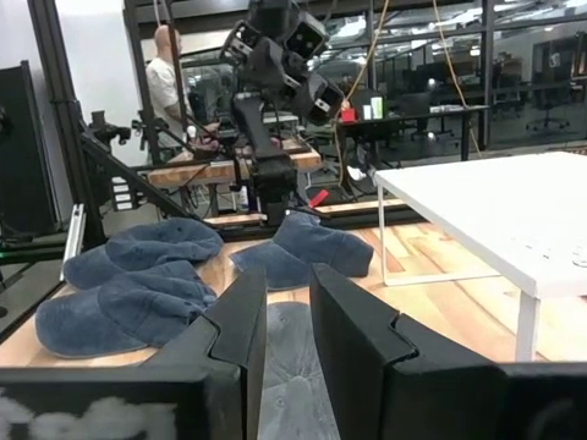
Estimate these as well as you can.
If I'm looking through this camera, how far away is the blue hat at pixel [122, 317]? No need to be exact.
18 in
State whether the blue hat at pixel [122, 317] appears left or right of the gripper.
left
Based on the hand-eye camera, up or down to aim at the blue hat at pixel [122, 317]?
down
